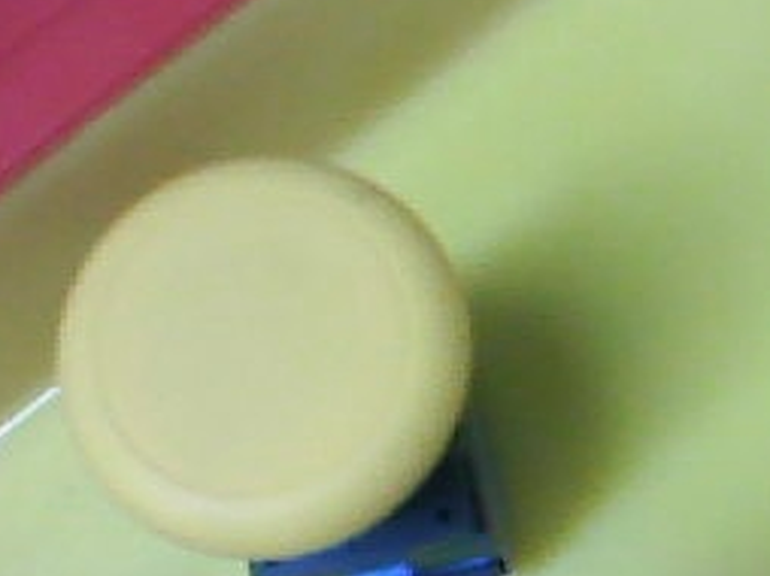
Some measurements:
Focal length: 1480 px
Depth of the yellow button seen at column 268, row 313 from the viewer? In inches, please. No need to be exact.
5 inches.

